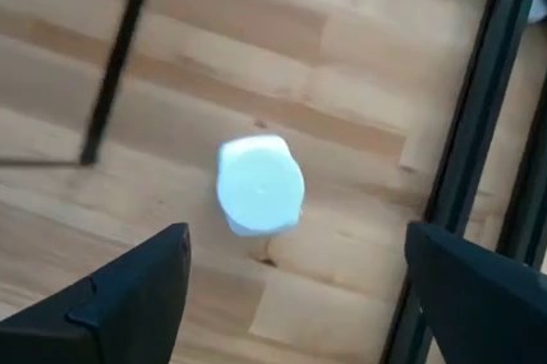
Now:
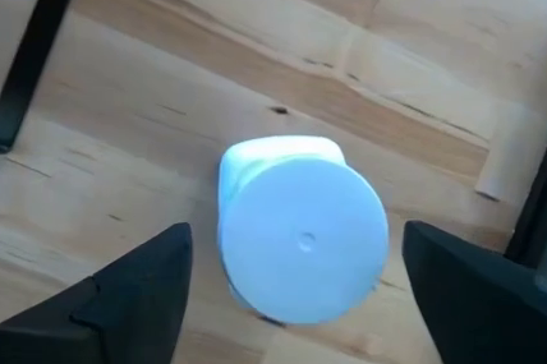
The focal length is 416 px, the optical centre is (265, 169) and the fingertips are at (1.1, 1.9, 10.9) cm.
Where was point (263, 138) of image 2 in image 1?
[239, 140]
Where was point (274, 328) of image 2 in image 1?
[269, 268]
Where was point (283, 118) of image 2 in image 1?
[263, 130]
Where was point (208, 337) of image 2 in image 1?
[222, 276]
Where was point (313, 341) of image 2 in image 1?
[298, 276]
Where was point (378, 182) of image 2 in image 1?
[329, 165]
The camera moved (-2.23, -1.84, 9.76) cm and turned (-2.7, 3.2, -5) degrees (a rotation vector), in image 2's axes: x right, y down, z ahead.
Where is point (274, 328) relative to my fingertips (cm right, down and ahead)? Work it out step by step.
Match in image 1: (269, 268)
Lens distortion: small
With the camera's turn undone = (269, 268) rotated by (2.7, -3.2, 5) degrees = (238, 247)
Disparity in y = 247 - 328 = -81 px
Pixels from centre = 247 - 169 = 78 px
Depth = (focal length × move down - pixels from centre × move ahead) / disparity = (416 × (-1.84) - 78 × 9.76) / (-81) = (-765.44 - 761.28) / (-81) = -1526.72 / (-81) = 18.8 cm
Right of the camera = (x - centre x) × depth / focal length = (274 - 265) × 18.8 / 416 = 0.4 cm
Down from the camera = (y - centre y) × depth / focal length = (328 - 169) × 18.8 / 416 = 7.2 cm
From the fingertips = (right, down, depth) - fingertips = (0.4, 7.2, 18.8) - (1.1, 1.9, 10.9) = (-0.7, 5.3, 7.9) cm
Is that point where the fingertips would close? no
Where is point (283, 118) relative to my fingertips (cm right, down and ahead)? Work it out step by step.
Match in image 1: (263, 130)
Lens distortion: small
With the camera's turn undone = (263, 130) rotated by (2.7, -3.2, 5) degrees = (244, 109)
Disparity in x = 244 - 283 = -39 px
Pixels from centre = 244 - 265 = -21 px
Depth = (focal length × move right - pixels from centre × move ahead) / disparity = (416 × (-2.23) - (-21) × 9.76) / (-39) = (-927.68 - (-204.96)) / (-39) = -722.72 / (-39) = 18.5 cm
Right of the camera = (x - centre x) × depth / focal length = (283 - 265) × 18.5 / 416 = 0.8 cm
Down from the camera = (y - centre y) × depth / focal length = (118 - 169) × 18.5 / 416 = -2.3 cm
From the fingertips = (right, down, depth) - fingertips = (0.8, -2.3, 18.5) - (1.1, 1.9, 10.9) = (-0.3, -4.2, 7.6) cm
Is that point where the fingertips would close? no
